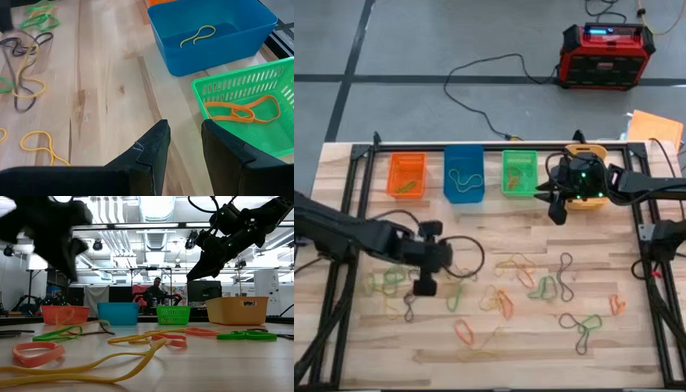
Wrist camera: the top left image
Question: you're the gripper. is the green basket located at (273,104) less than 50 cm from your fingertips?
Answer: Yes.

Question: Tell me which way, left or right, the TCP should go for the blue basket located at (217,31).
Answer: Right, judging by the image.

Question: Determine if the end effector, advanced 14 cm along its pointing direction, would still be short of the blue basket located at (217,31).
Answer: Yes.

